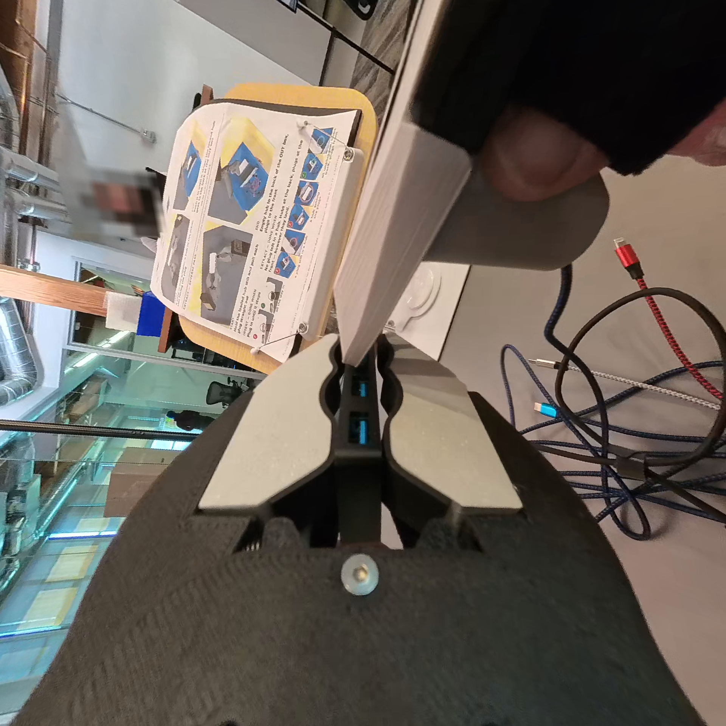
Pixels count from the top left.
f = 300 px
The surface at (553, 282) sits 281 millimeters from the camera.
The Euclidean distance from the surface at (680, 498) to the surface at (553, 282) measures 185 millimeters.
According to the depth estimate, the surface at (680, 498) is 184 millimeters from the camera.
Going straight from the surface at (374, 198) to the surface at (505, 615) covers 77 millimeters.
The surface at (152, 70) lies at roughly 3327 millimeters from the camera.
